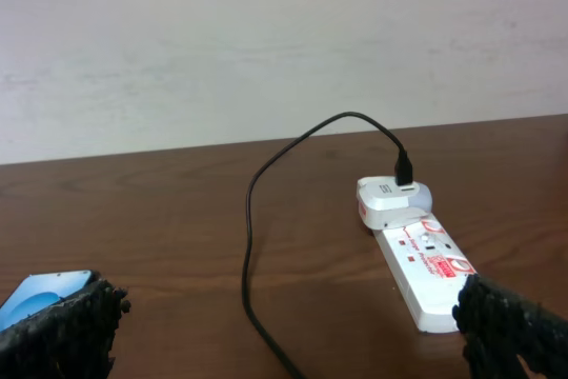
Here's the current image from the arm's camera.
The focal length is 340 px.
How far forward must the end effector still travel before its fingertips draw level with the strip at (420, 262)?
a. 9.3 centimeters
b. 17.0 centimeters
b.

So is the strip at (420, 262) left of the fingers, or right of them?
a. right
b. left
a.

